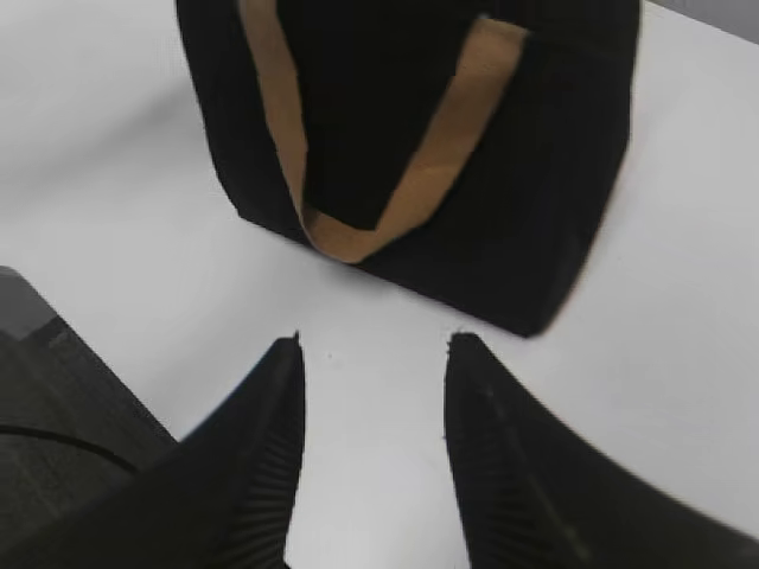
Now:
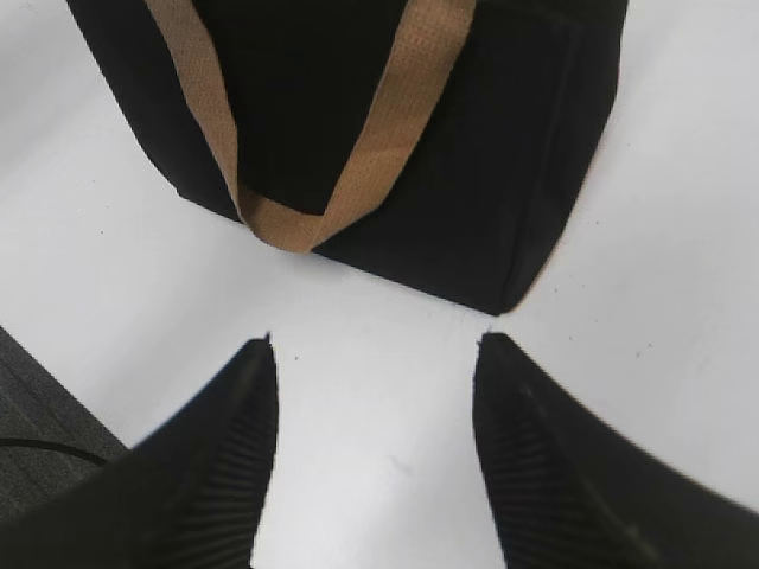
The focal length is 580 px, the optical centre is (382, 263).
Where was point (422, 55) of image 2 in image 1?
[478, 80]
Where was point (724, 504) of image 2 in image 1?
on the gripper
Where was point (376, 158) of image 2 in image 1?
[428, 173]
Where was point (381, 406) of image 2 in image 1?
[412, 411]
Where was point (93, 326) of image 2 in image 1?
[150, 326]
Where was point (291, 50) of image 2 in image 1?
[366, 77]
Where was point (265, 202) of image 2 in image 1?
[323, 215]
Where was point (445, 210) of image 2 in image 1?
[485, 224]
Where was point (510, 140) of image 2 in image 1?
[547, 158]
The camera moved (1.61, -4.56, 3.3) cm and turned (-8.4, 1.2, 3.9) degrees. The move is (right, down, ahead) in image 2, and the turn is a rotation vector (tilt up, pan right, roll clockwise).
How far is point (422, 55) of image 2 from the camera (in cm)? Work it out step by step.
Same point in image 1: (478, 80)
Lens distortion: small
Without the rotation = (478, 80) rotated by (8.4, -1.2, -3.9) degrees = (455, -24)
Shift in y = -24 - 55 = -79 px
Pixels from centre = -24 - 263 = -287 px
Depth = (focal length × move down - pixels from centre × move ahead) / shift = (580 × (-4.56) - (-287) × 3.3) / (-79) = (-2644.8 - (-947.1)) / (-79) = -1697.7 / (-79) = 21.5 cm
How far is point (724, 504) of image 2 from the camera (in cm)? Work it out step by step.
Same point in image 1: it moves with the camera, so can't triangulate
Depth ≈ 6.7 cm
